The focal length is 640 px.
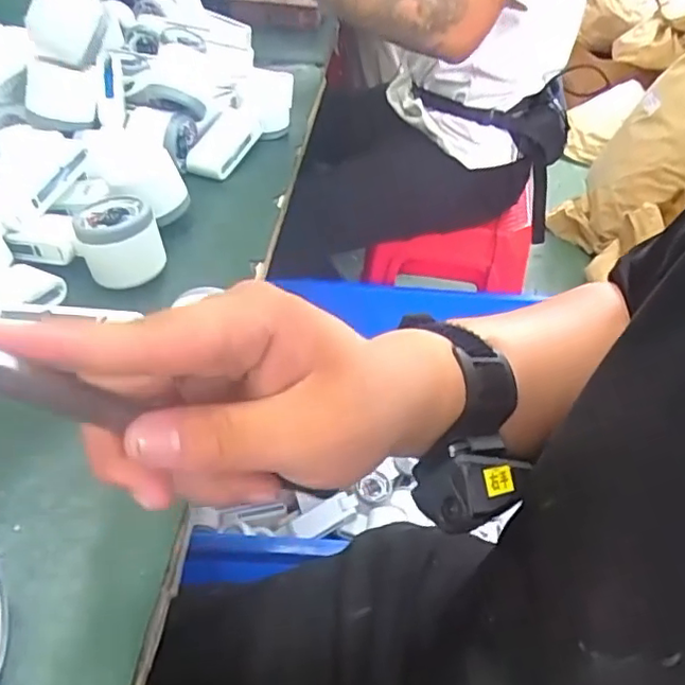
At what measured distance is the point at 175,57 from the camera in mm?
682

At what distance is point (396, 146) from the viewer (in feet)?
3.70

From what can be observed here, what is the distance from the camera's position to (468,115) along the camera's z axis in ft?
3.46

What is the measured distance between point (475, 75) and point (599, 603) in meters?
0.91

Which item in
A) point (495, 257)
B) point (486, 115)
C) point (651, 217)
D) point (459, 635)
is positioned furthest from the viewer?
point (651, 217)

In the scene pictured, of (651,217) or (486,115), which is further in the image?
(651,217)

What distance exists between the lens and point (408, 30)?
77.4 cm

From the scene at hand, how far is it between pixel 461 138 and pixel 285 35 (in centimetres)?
32.8

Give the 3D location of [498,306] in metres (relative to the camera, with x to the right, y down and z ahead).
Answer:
(0.291, -0.066, 1.185)

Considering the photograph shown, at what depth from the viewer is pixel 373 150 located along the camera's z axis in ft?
3.62

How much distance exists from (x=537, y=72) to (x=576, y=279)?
1092 mm

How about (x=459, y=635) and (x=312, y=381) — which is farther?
(x=459, y=635)

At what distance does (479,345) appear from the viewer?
0.31 meters

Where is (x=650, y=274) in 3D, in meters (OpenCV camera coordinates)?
(0.179, -0.040, 0.370)

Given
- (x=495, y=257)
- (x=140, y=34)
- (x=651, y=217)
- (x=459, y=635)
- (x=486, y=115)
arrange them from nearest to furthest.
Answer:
(x=459, y=635)
(x=140, y=34)
(x=486, y=115)
(x=495, y=257)
(x=651, y=217)

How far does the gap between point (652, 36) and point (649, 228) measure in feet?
3.68

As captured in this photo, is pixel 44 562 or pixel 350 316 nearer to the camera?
pixel 44 562

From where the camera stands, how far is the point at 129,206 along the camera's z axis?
0.49m

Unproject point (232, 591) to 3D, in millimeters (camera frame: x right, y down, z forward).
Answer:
(-81, 183, 471)

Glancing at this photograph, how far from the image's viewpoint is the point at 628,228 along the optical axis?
5.696 feet

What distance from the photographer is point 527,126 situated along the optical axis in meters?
1.05

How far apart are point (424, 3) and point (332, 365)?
2.181 ft

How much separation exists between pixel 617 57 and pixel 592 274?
123.9 centimetres
